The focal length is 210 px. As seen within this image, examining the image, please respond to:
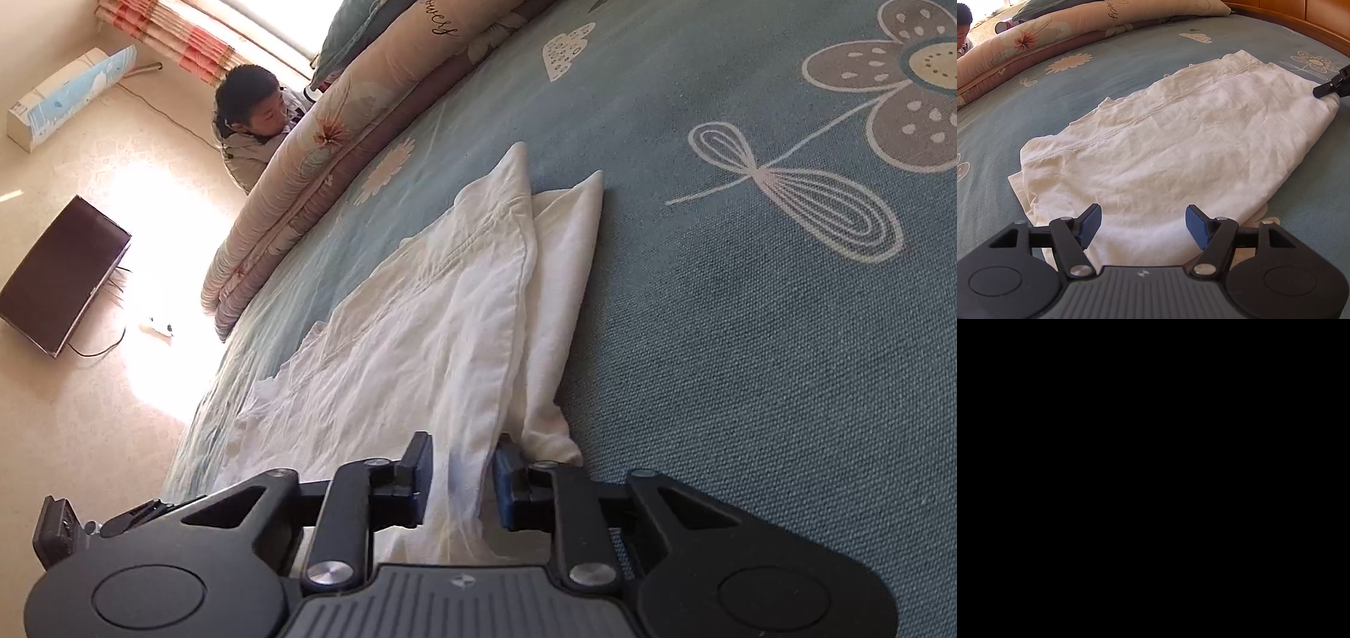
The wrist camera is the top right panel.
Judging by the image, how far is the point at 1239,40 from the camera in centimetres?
53.4

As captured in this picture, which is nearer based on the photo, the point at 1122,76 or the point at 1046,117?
the point at 1046,117

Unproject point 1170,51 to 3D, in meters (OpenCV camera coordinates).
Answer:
(0.047, -0.284, 0.500)

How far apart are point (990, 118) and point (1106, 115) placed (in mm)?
360

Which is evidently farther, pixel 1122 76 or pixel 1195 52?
pixel 1195 52

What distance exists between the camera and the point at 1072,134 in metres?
0.28

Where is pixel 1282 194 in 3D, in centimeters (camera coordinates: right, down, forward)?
(13.9, 3.8, 19.3)

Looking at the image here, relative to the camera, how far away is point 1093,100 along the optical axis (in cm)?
36.9

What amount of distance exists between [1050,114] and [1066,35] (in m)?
0.47

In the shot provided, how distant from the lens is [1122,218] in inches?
6.73

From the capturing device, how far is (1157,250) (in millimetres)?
144

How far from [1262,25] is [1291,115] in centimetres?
73.7

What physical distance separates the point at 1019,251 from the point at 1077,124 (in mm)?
259

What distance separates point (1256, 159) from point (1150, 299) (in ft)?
0.63

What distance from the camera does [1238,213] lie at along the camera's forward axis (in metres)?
0.16

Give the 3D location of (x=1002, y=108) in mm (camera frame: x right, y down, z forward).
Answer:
(-382, -130, 426)

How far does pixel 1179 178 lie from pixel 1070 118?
236 millimetres

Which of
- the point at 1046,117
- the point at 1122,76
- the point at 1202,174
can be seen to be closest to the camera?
the point at 1202,174

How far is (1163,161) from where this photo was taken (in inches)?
8.53

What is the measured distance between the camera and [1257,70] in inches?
13.62

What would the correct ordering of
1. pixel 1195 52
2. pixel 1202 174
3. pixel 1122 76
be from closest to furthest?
pixel 1202 174
pixel 1122 76
pixel 1195 52

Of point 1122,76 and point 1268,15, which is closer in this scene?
point 1122,76

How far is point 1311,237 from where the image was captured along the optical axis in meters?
0.15
